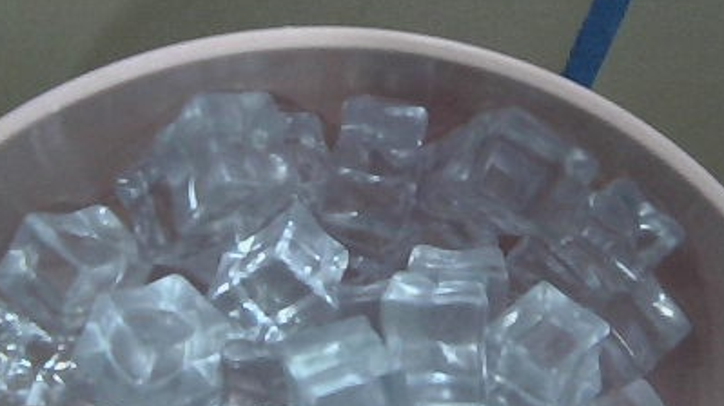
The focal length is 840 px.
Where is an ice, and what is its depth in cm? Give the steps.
Location: (64, 260)
Edge pixels: (27, 215), (94, 299)
Apparent span = √((94 - 27)² + (299 - 215)²) = 107 px
Physical span ≈ 2.3 cm
Depth = focal length × physical span / apparent span = 840 × 2.3 / 107 = 18.1 cm
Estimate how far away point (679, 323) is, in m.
0.197
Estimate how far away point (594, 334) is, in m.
0.184
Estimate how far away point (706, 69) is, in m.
0.245
